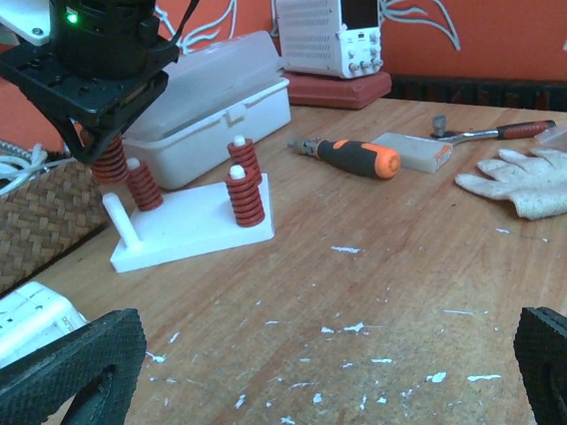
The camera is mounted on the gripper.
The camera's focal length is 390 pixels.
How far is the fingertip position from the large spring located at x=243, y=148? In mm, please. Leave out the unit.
358

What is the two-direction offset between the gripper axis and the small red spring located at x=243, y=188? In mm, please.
left 82; down 84

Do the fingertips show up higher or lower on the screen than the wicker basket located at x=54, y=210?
lower

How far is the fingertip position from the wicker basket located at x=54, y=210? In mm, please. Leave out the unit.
408

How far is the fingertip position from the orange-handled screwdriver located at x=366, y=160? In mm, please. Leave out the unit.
357

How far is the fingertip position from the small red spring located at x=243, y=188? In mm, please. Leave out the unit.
283

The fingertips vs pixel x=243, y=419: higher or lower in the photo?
higher

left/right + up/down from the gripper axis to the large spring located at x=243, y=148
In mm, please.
left 97; down 73

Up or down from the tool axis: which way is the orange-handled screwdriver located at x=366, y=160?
down

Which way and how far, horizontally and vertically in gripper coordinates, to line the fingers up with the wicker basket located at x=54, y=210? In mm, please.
left 281; down 116

